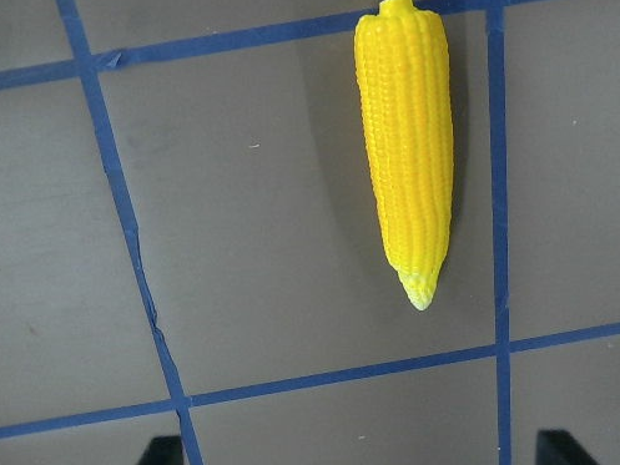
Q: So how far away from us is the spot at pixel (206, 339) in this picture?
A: 40.1cm.
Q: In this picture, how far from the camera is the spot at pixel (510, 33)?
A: 33.7cm.
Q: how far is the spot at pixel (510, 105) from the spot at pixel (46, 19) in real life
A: 27.2cm.
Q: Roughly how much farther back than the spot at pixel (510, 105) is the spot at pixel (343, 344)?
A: 5.6cm.
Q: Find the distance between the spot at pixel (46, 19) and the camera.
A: 31.8cm.
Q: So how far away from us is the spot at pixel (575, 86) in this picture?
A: 35.1cm.
